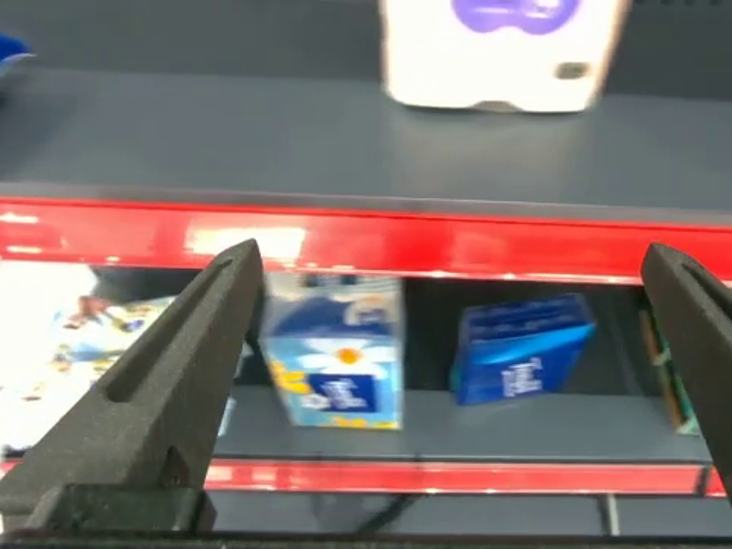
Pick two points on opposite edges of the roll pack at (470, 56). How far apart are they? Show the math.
Physical size ≈ 16.4 cm
Opposite edges: (382, 56), (612, 56)
Size in the image = 612 − 382 = 230 px
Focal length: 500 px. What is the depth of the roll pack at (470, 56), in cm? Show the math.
Depth = focal length × physical size ÷ size in the image = 500 × 16.4 ÷ 230 = 35.7 cm
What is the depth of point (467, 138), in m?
0.355
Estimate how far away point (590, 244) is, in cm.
30.4
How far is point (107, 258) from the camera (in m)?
0.310
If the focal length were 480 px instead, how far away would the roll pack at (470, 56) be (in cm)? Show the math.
Depth = focal length × physical size ÷ size in the image = 480 × 16.4 ÷ 230 = 34.2 cm
